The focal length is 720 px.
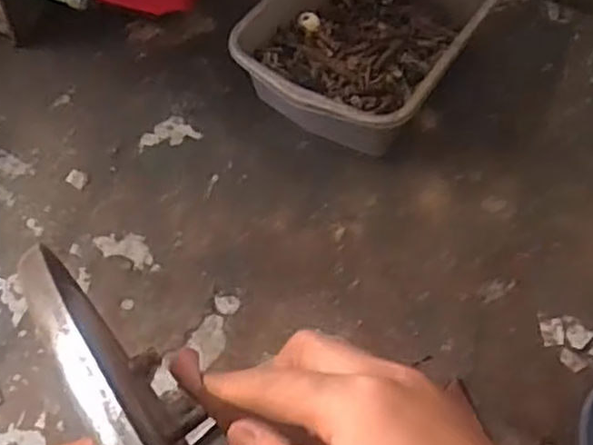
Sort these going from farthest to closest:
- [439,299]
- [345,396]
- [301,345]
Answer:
[439,299] → [301,345] → [345,396]

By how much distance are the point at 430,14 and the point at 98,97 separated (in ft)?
1.602

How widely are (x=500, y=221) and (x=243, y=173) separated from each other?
1.101 ft

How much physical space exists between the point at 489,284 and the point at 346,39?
14.70 inches

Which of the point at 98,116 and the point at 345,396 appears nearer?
the point at 345,396

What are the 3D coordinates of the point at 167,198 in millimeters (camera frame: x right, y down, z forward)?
(-168, -31, 939)

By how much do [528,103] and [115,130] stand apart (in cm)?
56.9

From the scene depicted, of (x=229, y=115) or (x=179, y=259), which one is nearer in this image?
(x=179, y=259)

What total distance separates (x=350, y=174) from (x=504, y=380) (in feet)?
1.045

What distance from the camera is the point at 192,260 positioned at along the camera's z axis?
0.897m

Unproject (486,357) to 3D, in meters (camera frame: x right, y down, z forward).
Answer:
(0.217, 0.154, 0.824)

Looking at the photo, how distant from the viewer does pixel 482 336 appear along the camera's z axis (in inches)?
32.88

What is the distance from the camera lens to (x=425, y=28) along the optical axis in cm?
100.8

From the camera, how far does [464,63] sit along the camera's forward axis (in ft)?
3.275

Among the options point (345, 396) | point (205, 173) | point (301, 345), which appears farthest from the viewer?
point (205, 173)

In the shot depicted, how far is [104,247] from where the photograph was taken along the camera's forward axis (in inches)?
35.67

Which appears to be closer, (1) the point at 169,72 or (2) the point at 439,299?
(2) the point at 439,299

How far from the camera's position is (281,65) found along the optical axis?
92.5 centimetres

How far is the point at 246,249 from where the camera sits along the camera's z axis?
89.5cm

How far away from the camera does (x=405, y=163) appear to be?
940 millimetres

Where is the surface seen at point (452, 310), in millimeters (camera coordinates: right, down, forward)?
(184, 103, 845)

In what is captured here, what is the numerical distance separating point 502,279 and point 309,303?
23.7cm

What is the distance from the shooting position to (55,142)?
3.235 ft
